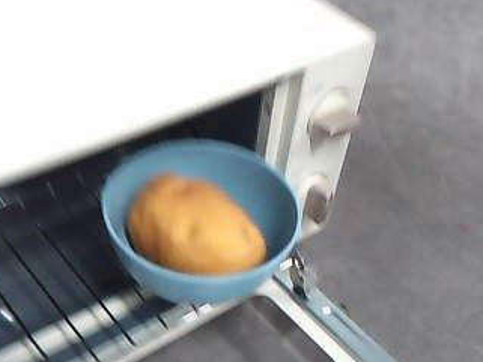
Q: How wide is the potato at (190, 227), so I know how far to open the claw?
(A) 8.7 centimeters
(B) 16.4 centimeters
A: A
